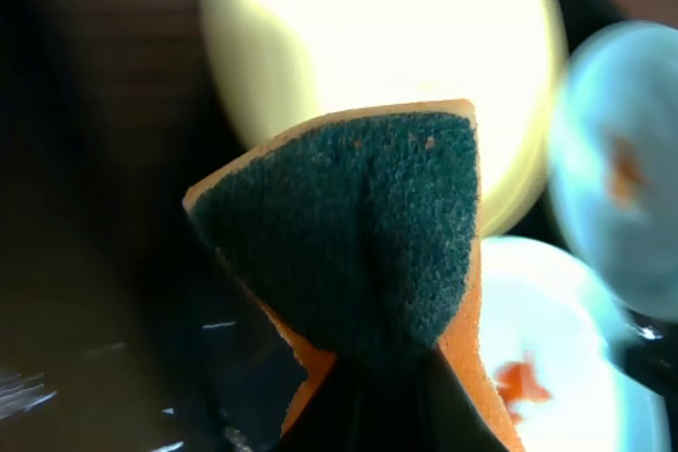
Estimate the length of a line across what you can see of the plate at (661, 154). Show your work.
True size: about 18.7 cm
Edges: (640, 311), (677, 31)
Size in the image = sqrt((677 - 640)^2 + (311 - 31)^2) = 282 px
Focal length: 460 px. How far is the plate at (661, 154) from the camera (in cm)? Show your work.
Distance = focal length * true size / size in the image = 460 * 18.7 / 282 = 30.5 cm
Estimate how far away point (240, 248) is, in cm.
7.6
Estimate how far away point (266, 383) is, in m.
0.182
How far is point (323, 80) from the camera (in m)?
0.204
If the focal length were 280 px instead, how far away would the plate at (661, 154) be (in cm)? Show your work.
Distance = focal length * true size / size in the image = 280 * 18.7 / 282 = 18.6 cm
